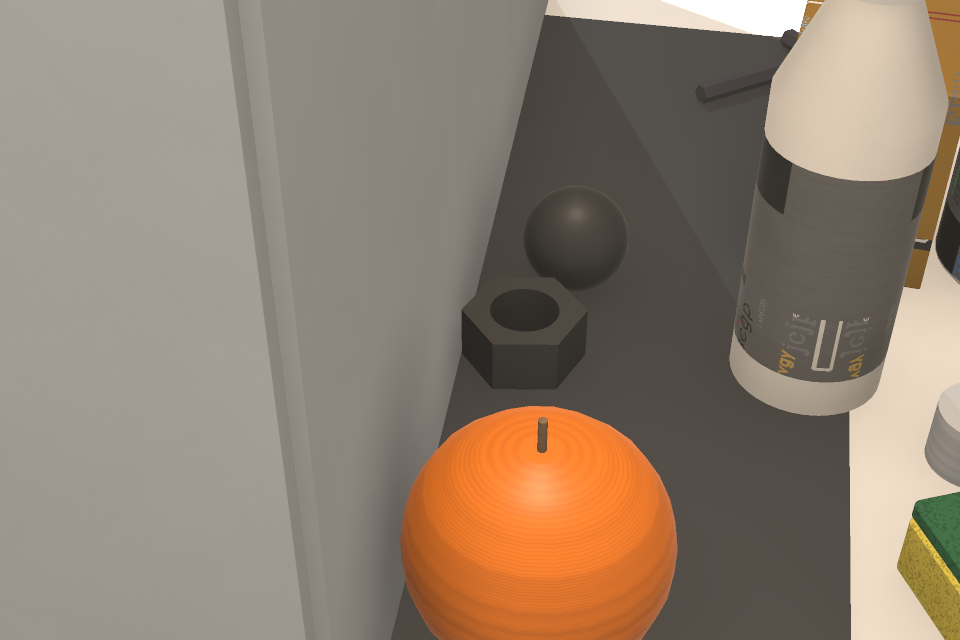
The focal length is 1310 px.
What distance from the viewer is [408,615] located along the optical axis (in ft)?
1.238

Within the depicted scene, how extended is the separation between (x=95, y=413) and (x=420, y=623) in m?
0.157

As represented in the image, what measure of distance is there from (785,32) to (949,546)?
1.190ft

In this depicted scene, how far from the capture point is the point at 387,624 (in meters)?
0.363

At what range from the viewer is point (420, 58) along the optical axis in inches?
13.18

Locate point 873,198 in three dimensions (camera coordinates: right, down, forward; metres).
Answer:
(0.118, -0.036, 0.391)

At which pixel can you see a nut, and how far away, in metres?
[519, 350], 0.444 metres

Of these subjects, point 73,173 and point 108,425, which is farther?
point 108,425

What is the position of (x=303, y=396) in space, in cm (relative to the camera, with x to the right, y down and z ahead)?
(-3.3, 1.4, 24.4)

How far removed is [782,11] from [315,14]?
0.521 m

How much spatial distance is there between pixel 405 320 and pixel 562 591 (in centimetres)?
8.3

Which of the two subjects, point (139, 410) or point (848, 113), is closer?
point (139, 410)

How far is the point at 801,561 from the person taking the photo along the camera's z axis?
1.291ft

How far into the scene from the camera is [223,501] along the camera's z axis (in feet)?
0.840

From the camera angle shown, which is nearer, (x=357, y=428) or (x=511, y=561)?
(x=357, y=428)

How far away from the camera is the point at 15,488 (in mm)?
263

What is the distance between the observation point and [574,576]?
12.51 inches

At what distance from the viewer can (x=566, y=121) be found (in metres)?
0.603
